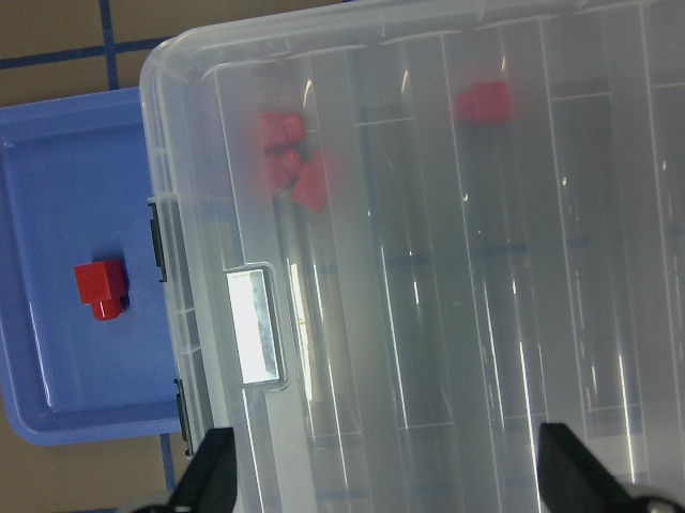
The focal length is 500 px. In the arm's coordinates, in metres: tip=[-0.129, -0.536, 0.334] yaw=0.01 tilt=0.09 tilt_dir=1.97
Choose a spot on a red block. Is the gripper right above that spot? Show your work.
Red block: pixel (101, 282)
Going straight down, the gripper lands at: (371, 304)
Gap right in the image ≈ -0.259 m
Gap up in the image ≈ 0.028 m
Image right, in the arm's axes = (cos(yaw), sin(yaw)) = (cos(0.01), sin(0.01)) = (1.000, 0.010)
Image up, in the arm's axes = (-sin(yaw), cos(yaw)) = (-0.010, 1.000)
Move = gap right · image right + gap up · image up = -0.259 · (1.000, 0.010) + 0.028 · (-0.010, 1.000) = (-0.259, 0.025) m
Goal = tip + move = (-0.129, -0.536) + (-0.259, 0.025) = (-0.388, -0.511) m
Length of the move = √((-0.259)² + 0.025²) = 0.260 m
Lined up (within 0.02 m)? 0.260 ≥ 0.02, so no
